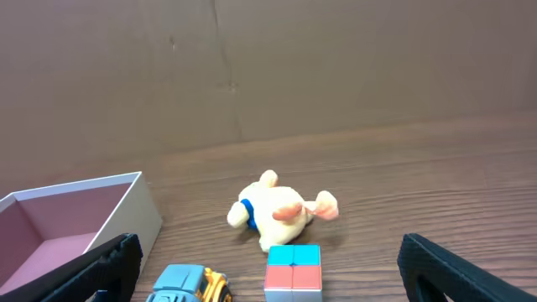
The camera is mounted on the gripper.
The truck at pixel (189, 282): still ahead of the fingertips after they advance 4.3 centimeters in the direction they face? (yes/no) yes
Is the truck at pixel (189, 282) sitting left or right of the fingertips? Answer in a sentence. To bring the tool in line with the truck at pixel (189, 282), nudge it left.
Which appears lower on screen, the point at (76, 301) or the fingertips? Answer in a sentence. In the image, the point at (76, 301) appears lower than the fingertips.
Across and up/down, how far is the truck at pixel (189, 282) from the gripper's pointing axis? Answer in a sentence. The sideways and vertical offset from the gripper's axis to the truck at pixel (189, 282) is 6.6 centimeters left and 12.8 centimeters down.
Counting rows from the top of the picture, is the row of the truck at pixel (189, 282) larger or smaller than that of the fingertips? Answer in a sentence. The row number is larger for the truck at pixel (189, 282).
